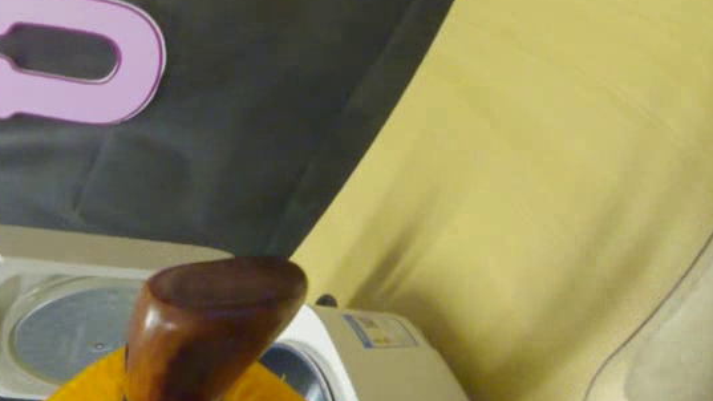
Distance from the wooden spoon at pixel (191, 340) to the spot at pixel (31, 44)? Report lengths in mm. 638
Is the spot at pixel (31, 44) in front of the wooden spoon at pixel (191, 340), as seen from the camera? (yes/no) No.
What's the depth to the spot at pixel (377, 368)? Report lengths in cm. 31
